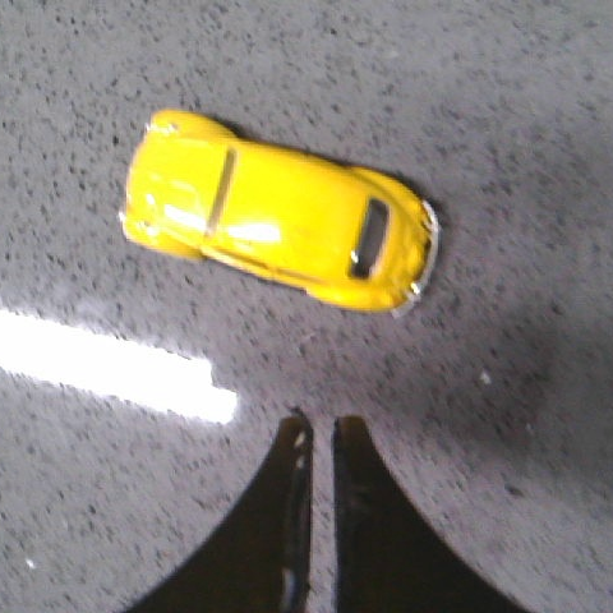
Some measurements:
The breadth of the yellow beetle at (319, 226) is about 4.1cm.
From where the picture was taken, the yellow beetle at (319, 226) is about 19.0cm away.
